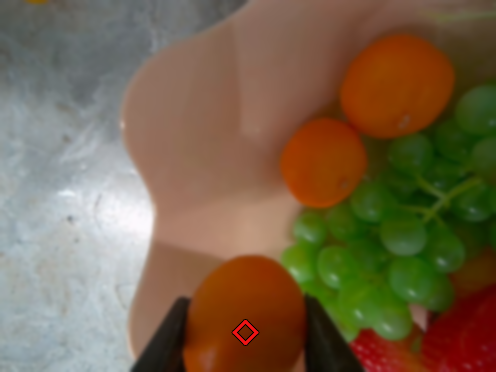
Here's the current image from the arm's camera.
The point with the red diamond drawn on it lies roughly 0.021 m from the fingertips.
